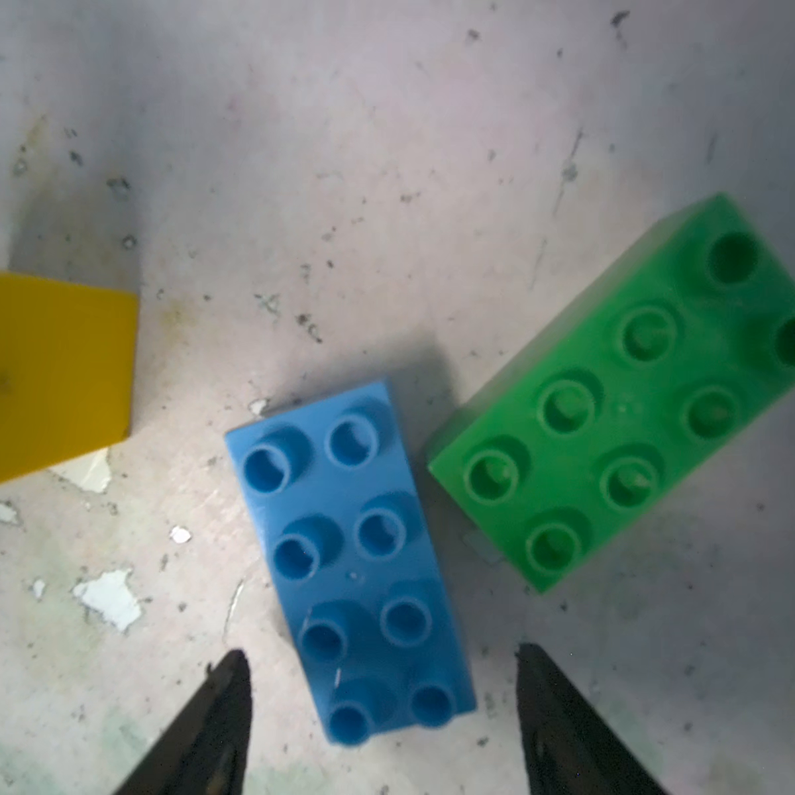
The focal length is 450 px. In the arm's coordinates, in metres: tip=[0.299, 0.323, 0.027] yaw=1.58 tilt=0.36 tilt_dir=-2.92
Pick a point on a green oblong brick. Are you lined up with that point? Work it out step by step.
Green oblong brick: at (631, 407)
Spot straight below the gripper: (375, 667)
Gap right in the image ≈ 0.044 m
Gap up in the image ≈ 0.054 m
Image right, in the arm's axes = (cos(yaw), sin(yaw)) = (cos(1.58), sin(1.58)) = (-0.009, 1.000)
Image up, in the arm's axes = (-sin(yaw), cos(yaw)) = (-1.000, -0.009)
Move = gap right · image right + gap up · image up = 0.044 · (-0.009, 1.000) + 0.054 · (-1.000, -0.009) = (-0.054, 0.044) m
Goal = tip + move = (0.299, 0.323) + (-0.054, 0.044) = (0.245, 0.367) m
Distance to move = √((-0.054)² + 0.044²) = 0.070 m
Lined up (within 0.02 m)? 0.070 ≥ 0.02, so no
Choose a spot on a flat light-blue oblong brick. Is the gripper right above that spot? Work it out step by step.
Flat light-blue oblong brick: at (353, 560)
Spot straight below the gripper: (375, 667)
Gap right in the image ≈ -0.004 m
Gap up in the image ≈ 0.025 m
Image right, in the arm's axes = (cos(yaw), sin(yaw)) = (cos(1.58), sin(1.58)) = (-0.009, 1.000)
Image up, in the arm's axes = (-sin(yaw), cos(yaw)) = (-1.000, -0.009)
Move = gap right · image right + gap up · image up = -0.004 · (-0.009, 1.000) + 0.025 · (-1.000, -0.009) = (-0.025, -0.004) m
Goal = tip + move = (0.299, 0.323) + (-0.025, -0.004) = (0.274, 0.319) m
Distance to move = √((-0.025)² + (-0.004)²) = 0.025 m
Lined up (within 0.02 m)? 0.025 ≥ 0.02, so no
